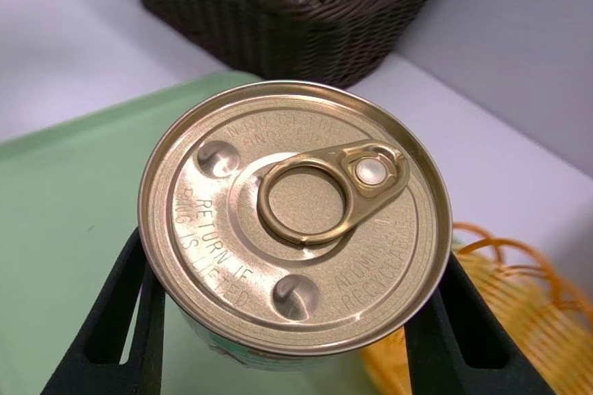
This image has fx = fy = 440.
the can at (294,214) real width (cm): 6.7
